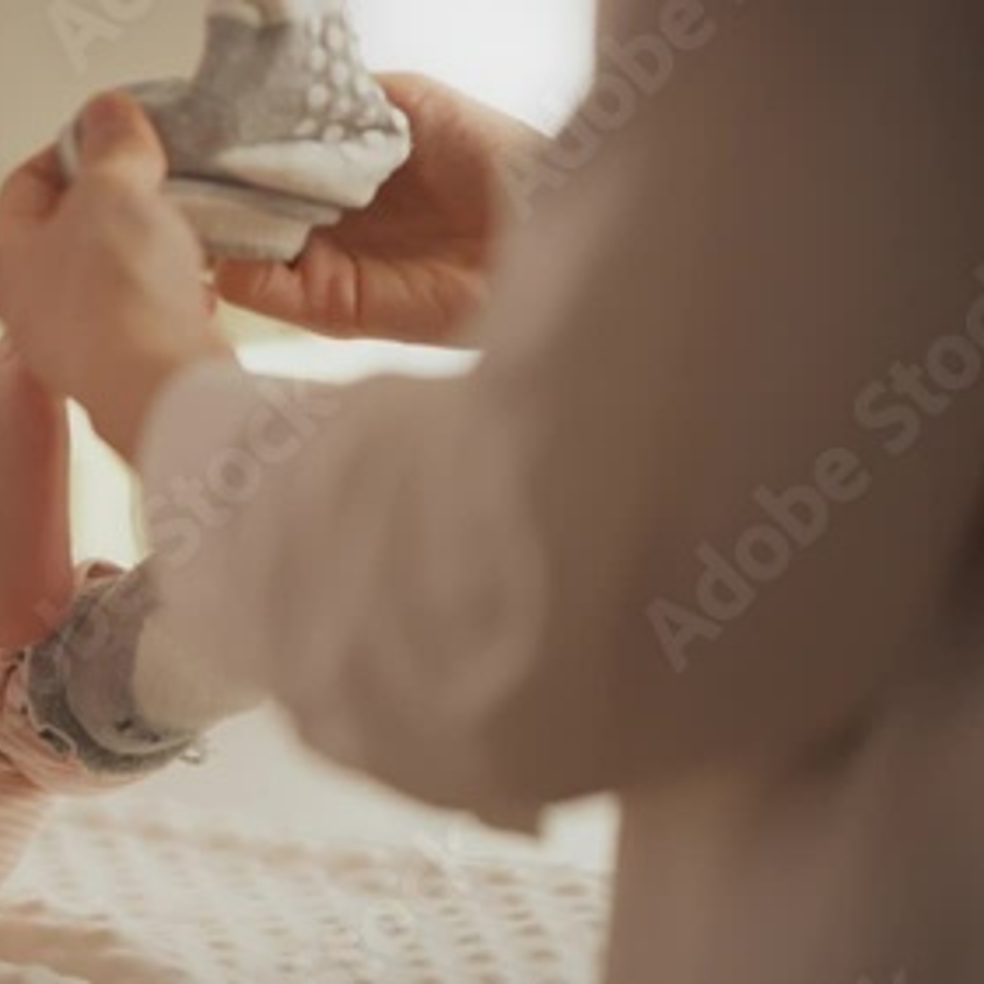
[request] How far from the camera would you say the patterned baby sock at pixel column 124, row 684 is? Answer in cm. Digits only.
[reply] 100.9
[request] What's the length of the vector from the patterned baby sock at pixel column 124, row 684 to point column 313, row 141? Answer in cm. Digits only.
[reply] 19.0
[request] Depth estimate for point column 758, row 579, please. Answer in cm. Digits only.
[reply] 74.5
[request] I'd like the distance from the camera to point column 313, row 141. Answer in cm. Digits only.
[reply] 91.1
